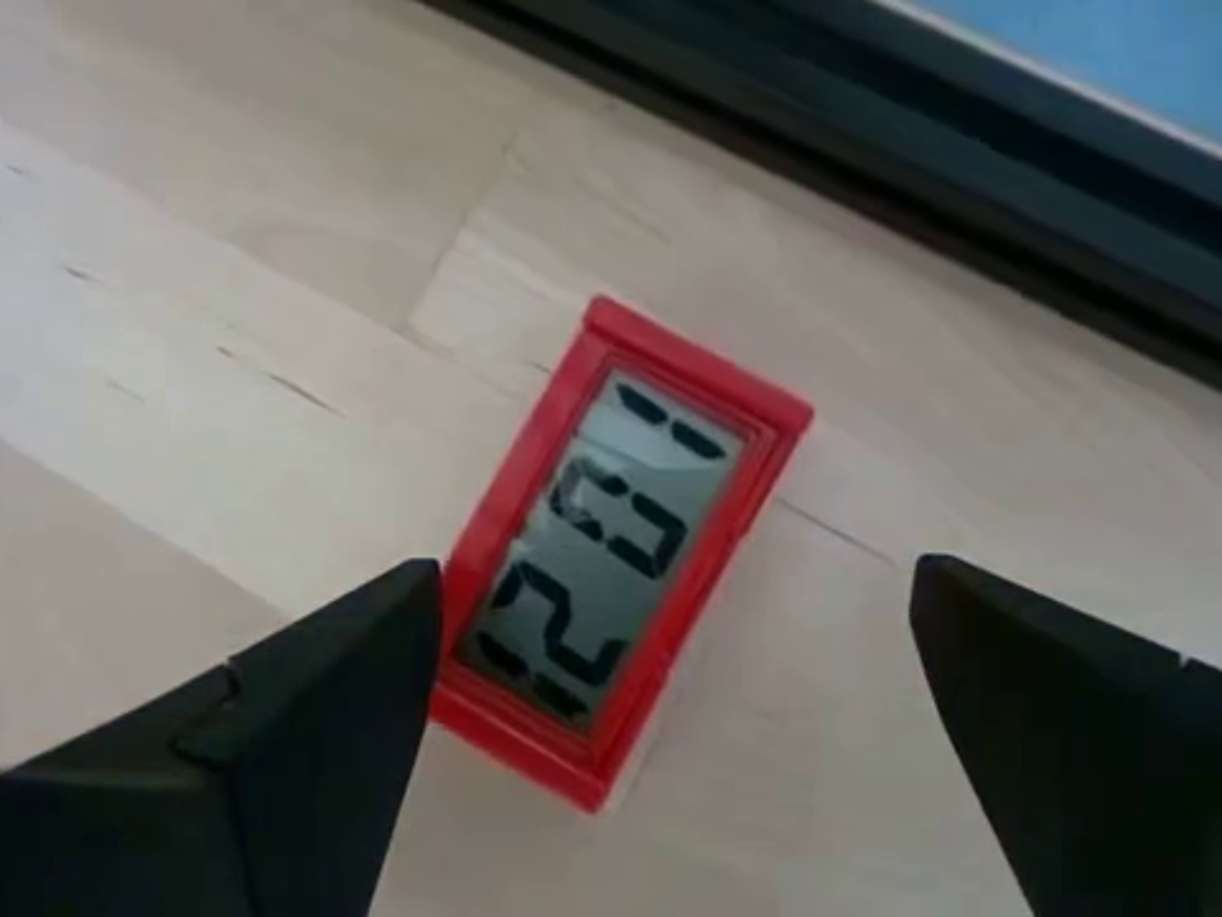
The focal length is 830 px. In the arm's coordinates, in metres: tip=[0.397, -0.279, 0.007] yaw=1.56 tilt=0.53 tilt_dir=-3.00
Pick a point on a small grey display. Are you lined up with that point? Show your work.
Small grey display: pixel (599, 548)
Where the gripper would land: (690, 596)
Offset right in the picture ≈ -0.012 m
Offset up in the picture ≈ 0.007 m
Picture right, in the arm's axes = (cos(yaw), sin(yaw)) = (cos(1.56), sin(1.56)) = (0.011, 1.000)
Picture up, in the arm's axes = (-sin(yaw), cos(yaw)) = (-1.000, 0.011)
Move = offset right × picture right + offset up × picture up = -0.012 × (0.011, 1.000) + 0.007 × (-1.000, 0.011) = (-0.007, -0.012) m
New position = tip + move = (0.397, -0.279) + (-0.007, -0.012) = (0.390, -0.291) m
Length of the move = √((-0.007)² + (-0.012)²) = 0.014 m
Lined up (within 0.02 m)? 0.014 < 0.02, so yes
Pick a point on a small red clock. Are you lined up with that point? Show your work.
Small red clock: pixel (660, 434)
Where the gripper would land: (690, 596)
Offset right in the picture ≈ -0.003 m
Offset up in the picture ≈ 0.023 m
Picture right, in the arm's axes = (cos(yaw), sin(yaw)) = (cos(1.56), sin(1.56)) = (0.011, 1.000)
Picture up, in the arm's axes = (-sin(yaw), cos(yaw)) = (-1.000, 0.011)
Move = offset right × picture right + offset up × picture up = -0.003 × (0.011, 1.000) + 0.023 × (-1.000, 0.011) = (-0.023, -0.003) m
New position = tip + move = (0.397, -0.279) + (-0.023, -0.003) = (0.374, -0.282) m
Length of the move = √((-0.023)² + (-0.003)²) = 0.023 m
Lined up (within 0.02 m)? 0.023 ≥ 0.02, so no
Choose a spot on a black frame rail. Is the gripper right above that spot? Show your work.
Black frame rail: pixel (1149, 238)
Where the gripper would land: (690, 596)
Offset right in the picture ≈ 0.067 m
Offset up in the picture ≈ 0.051 m
Picture right, in the arm's axes = (cos(yaw), sin(yaw)) = (cos(1.56), sin(1.56)) = (0.011, 1.000)
Picture up, in the arm's axes = (-sin(yaw), cos(yaw)) = (-1.000, 0.011)
Move = offset right × picture right + offset up × picture up = 0.067 × (0.011, 1.000) + 0.051 × (-1.000, 0.011) = (-0.050, 0.068) m
New position = tip + move = (0.397, -0.279) + (-0.050, 0.068) = (0.347, -0.211) m
Length of the move = √((-0.050)² + 0.068²) = 0.084 m
Lined up (within 0.02 m)? 0.084 ≥ 0.02, so no
